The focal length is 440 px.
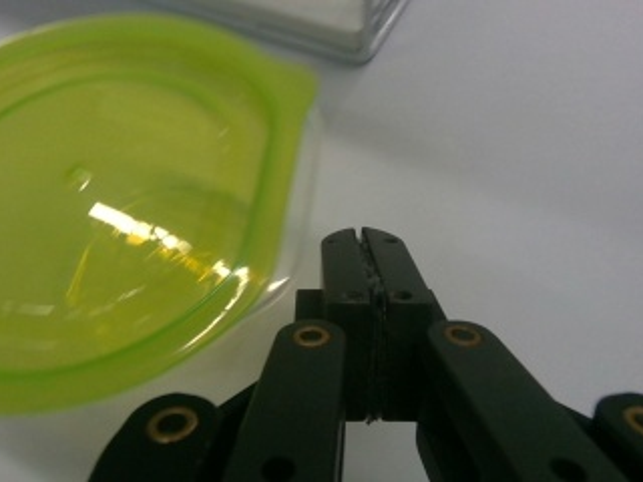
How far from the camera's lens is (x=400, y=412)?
79 mm

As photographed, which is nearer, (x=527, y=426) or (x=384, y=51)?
(x=527, y=426)

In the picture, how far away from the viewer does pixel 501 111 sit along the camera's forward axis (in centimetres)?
17.7

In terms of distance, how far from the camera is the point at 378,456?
126mm

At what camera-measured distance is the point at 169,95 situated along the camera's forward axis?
173 mm

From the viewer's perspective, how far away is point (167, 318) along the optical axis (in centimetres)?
12.8

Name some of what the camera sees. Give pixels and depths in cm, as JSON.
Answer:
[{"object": "lid", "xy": [85, 211], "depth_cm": 15.3}]

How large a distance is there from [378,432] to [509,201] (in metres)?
0.093

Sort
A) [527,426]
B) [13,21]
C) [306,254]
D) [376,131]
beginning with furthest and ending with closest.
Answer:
[13,21] → [376,131] → [306,254] → [527,426]

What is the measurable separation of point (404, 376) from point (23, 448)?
125mm

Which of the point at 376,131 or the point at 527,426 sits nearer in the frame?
the point at 527,426

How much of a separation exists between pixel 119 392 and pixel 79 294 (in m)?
0.034

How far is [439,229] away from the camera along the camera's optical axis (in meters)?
0.155

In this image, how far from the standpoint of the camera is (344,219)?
16.0cm

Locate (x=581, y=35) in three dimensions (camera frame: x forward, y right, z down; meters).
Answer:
(0.193, 0.116, -0.092)

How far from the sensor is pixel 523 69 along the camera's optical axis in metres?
0.186

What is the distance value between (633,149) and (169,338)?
178 mm

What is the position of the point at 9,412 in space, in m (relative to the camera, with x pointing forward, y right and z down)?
(0.122, -0.088, 0.049)
